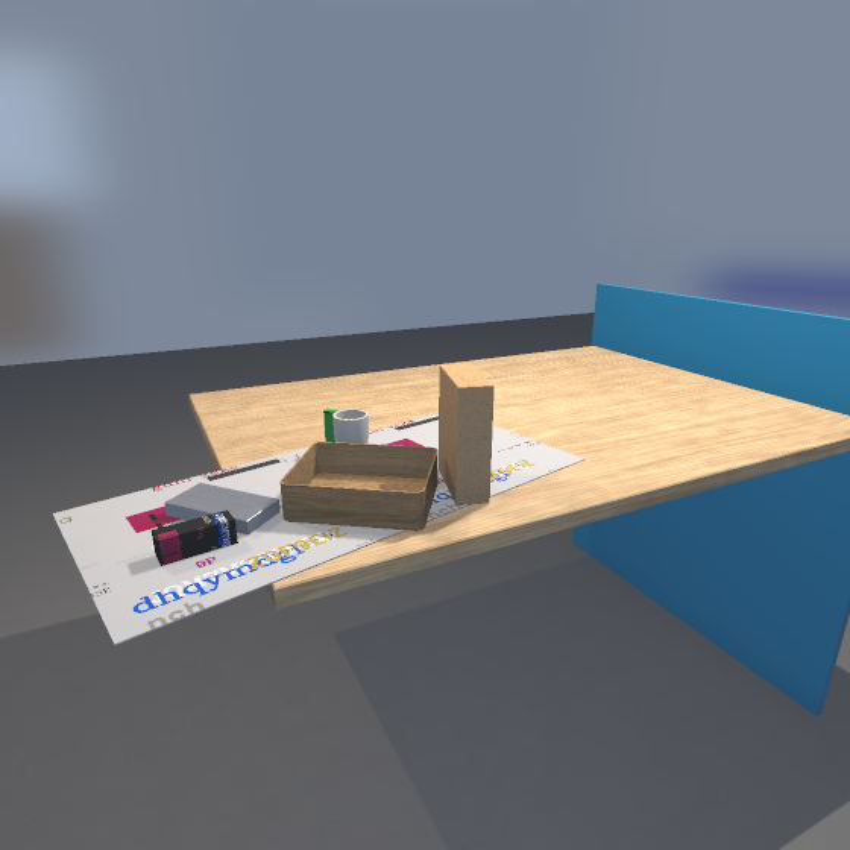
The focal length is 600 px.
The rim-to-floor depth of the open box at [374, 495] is 2 inches.
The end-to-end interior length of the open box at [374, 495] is 7 inches.
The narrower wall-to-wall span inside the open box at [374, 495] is 6 inches.
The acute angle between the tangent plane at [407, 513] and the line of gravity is 0 deg.
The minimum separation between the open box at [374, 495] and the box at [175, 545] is 3 inches.
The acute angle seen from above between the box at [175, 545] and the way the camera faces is 55 deg.
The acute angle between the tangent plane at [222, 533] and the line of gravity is 0 deg.
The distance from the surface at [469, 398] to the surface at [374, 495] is 7 inches.
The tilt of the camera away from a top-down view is 71 deg.
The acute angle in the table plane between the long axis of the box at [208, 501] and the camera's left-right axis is 23 deg.
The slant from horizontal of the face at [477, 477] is 90 deg.
